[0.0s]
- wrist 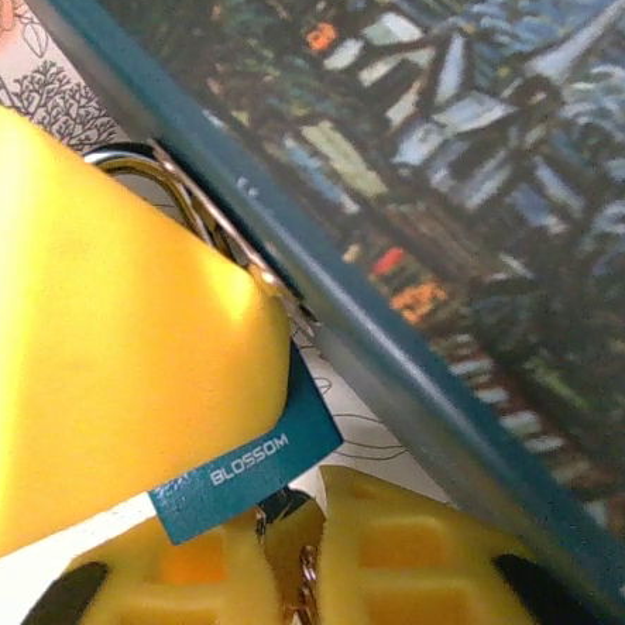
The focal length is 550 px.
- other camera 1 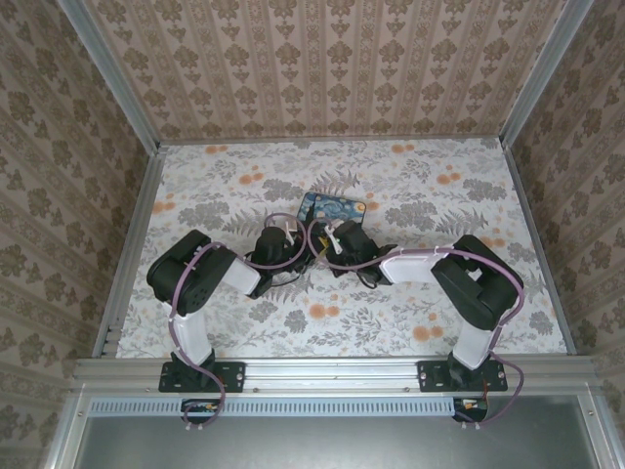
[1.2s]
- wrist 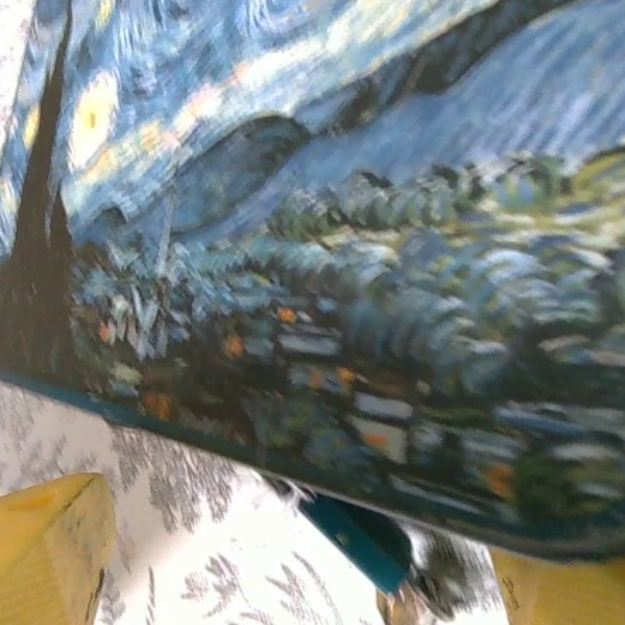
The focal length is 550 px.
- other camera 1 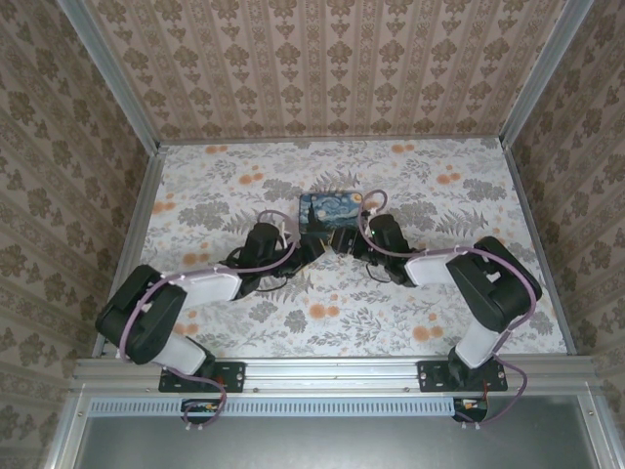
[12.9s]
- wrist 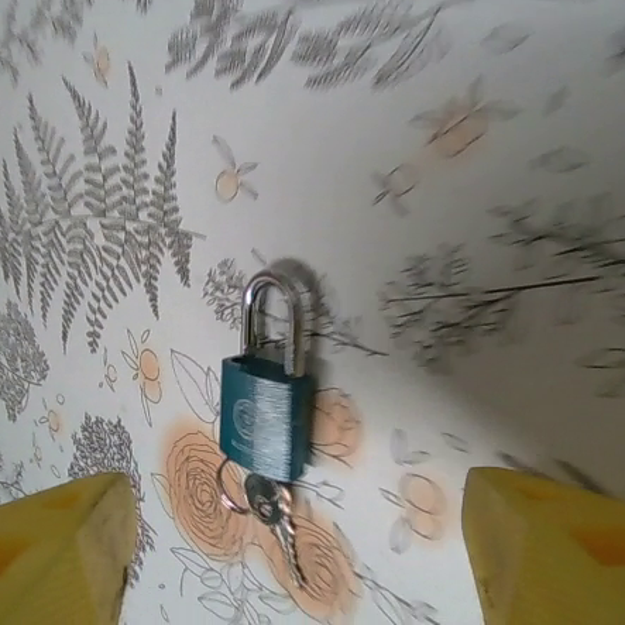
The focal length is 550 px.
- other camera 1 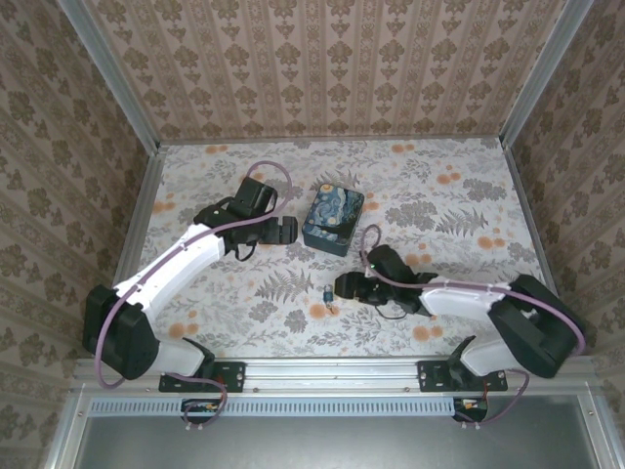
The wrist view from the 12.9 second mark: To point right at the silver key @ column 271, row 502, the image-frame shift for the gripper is down.
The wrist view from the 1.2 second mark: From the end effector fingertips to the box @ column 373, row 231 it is 0.05 metres.
